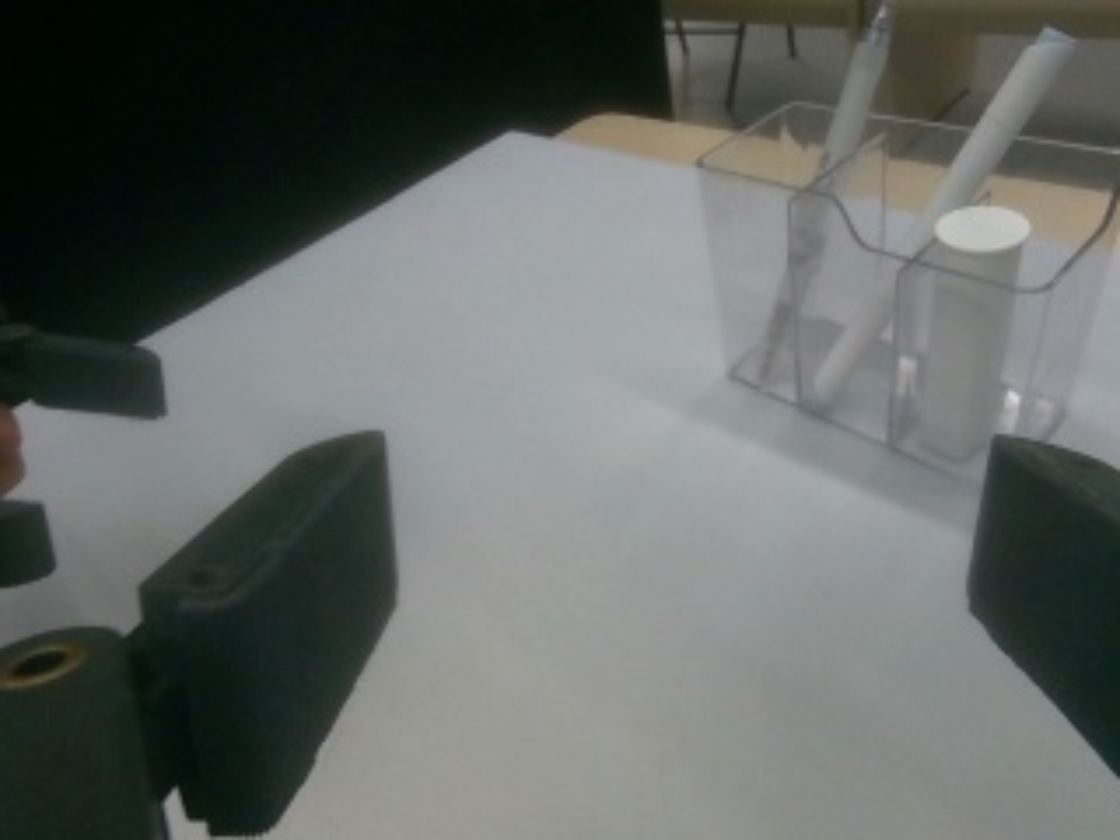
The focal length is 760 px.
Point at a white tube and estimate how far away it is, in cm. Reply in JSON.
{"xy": [981, 232], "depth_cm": 22.9}
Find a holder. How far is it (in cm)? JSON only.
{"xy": [810, 218], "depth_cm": 25.2}
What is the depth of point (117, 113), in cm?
98.0
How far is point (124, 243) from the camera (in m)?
1.034
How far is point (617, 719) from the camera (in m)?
0.234
